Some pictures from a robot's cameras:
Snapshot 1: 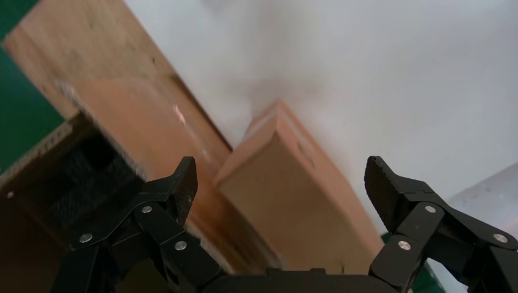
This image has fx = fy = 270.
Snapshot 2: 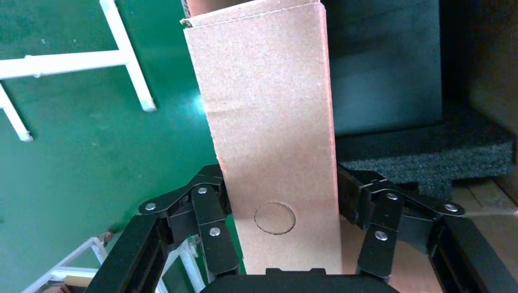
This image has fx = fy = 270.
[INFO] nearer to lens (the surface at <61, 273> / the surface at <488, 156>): surface at <488, 156>
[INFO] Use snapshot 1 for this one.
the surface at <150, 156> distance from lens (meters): 0.217
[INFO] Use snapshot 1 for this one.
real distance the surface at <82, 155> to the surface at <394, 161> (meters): 0.427
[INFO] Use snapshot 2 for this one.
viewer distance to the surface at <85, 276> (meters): 1.301
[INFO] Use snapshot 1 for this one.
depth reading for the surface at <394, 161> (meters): 0.373
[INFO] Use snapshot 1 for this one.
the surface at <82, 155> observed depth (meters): 0.353
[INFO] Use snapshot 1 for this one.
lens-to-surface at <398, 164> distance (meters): 0.374
